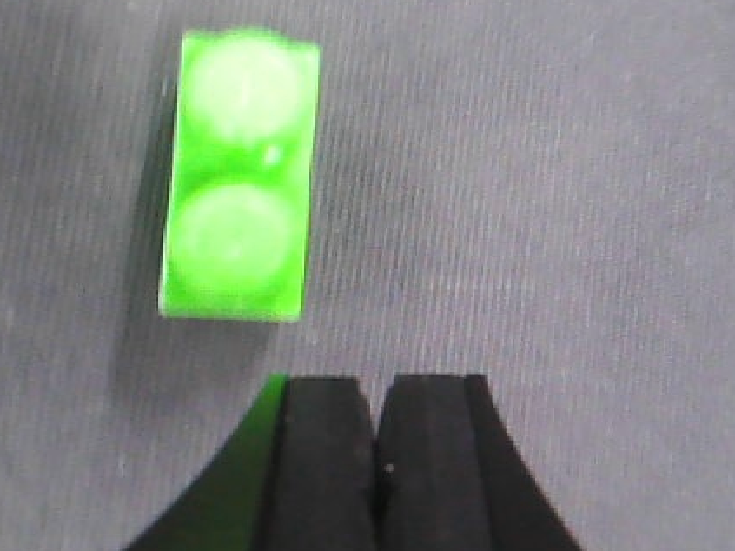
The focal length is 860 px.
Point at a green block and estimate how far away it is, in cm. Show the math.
Pixel: (247, 96)
Endpoints: (229, 316), (251, 30)
Span in pixels = sqrt((251 - 229)**2 + (316 - 30)**2) = 287 px
Physical span ~ 6.3 cm
Depth = focal length * physical span / span in pixels = 860 * 6.3 / 287 = 18.9 cm
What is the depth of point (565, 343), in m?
0.241
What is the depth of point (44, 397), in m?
0.215
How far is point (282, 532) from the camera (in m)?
0.078
